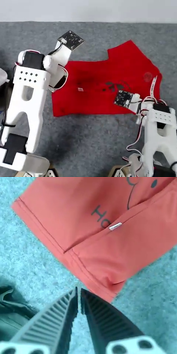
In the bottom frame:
Measured from the camera, the point at x=52, y=279 is 239mm away.
The estimated depth of the point at x=58, y=235 from the camera is 230mm.
The Euclidean distance from the point at x=58, y=235 to the point at x=43, y=211 measures 36mm.
Seen from the camera, the point at x=47, y=252 lies at a depth of 229mm.
The distance between the lens and the point at x=26, y=220 is 227mm.
